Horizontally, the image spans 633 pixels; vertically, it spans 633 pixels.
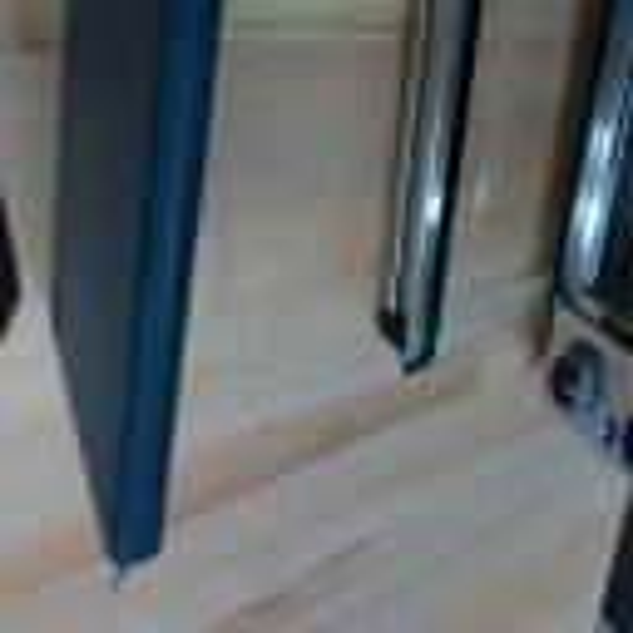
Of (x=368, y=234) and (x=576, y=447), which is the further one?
(x=576, y=447)

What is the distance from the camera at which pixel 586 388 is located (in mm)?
503

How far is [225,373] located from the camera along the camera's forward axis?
0.400 m

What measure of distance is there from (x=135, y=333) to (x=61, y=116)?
139 mm

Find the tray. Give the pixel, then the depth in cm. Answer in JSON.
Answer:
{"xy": [427, 185], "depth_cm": 40.0}

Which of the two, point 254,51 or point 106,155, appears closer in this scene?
point 106,155

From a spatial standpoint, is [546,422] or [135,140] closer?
[135,140]

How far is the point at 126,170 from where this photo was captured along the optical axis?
20.8cm

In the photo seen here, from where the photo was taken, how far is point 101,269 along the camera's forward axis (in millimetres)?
236

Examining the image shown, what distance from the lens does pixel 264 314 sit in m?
0.403

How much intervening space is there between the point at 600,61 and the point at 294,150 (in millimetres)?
269

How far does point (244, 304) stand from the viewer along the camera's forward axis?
393 mm

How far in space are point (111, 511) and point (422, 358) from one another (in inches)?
10.34

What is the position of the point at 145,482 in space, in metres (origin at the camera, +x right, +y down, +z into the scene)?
(-0.060, 0.044, 0.215)

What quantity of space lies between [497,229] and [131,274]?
360mm

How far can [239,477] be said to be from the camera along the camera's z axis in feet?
1.409

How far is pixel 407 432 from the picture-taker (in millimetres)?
511

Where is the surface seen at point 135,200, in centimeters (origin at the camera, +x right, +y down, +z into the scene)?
(-5.9, -2.8, 20.0)
